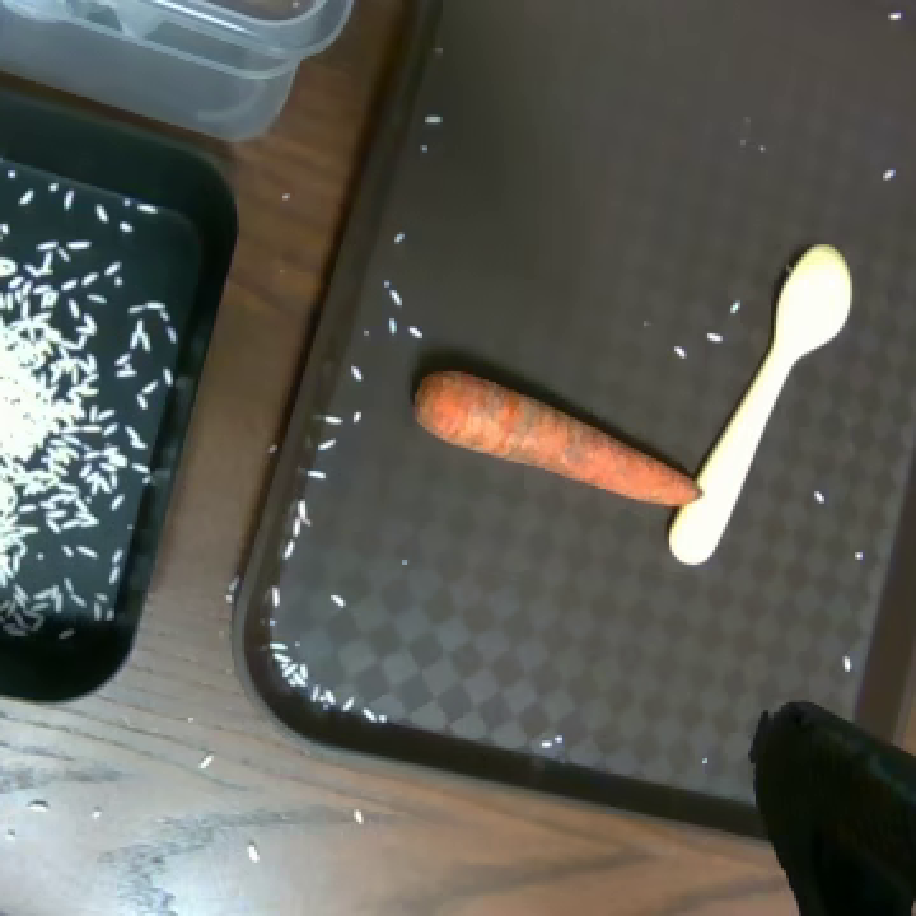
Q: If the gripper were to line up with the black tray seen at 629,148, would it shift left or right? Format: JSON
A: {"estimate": "right"}
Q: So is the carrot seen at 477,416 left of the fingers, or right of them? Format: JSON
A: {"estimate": "right"}
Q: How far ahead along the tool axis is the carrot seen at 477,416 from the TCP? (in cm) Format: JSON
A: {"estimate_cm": 21.4}
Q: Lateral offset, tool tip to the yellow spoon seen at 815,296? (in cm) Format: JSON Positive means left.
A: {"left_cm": -20.2}
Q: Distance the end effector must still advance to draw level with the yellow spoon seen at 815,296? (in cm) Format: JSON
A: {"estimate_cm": 29.6}
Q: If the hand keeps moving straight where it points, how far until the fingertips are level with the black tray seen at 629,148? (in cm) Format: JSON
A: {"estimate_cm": 30.5}
